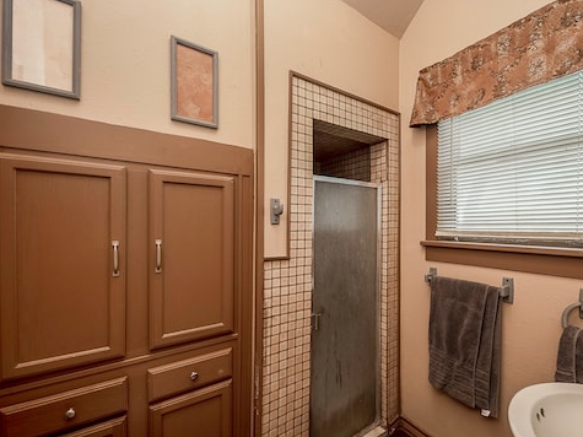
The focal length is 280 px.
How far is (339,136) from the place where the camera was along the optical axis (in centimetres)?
182

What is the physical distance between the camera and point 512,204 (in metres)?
1.27

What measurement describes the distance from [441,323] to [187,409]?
134 centimetres

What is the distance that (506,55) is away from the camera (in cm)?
126

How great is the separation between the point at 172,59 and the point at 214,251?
78cm

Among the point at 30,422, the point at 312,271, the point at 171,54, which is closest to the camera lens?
the point at 30,422

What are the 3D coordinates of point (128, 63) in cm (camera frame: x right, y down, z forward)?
(-58, -56, 115)

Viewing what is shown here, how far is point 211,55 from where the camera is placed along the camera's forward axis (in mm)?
1295

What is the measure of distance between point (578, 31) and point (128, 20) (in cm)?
175

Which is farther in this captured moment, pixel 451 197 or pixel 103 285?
pixel 451 197

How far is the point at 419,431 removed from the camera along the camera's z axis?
168 cm

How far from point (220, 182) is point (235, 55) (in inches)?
23.2

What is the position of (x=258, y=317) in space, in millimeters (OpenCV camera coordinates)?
(-139, 473, 1357)

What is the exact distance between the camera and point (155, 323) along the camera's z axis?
115 cm

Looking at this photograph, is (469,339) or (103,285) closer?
(103,285)

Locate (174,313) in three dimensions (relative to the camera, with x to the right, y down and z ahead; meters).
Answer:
(-0.44, 0.38, 1.19)

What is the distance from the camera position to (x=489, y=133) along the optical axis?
139 centimetres

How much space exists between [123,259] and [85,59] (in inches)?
27.4

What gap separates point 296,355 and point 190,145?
1.13 m

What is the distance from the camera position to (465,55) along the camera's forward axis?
143cm

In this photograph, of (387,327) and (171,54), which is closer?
(171,54)

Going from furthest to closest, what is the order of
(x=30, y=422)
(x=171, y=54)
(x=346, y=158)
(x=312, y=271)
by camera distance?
(x=346, y=158), (x=312, y=271), (x=171, y=54), (x=30, y=422)

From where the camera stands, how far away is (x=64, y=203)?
1.05 metres
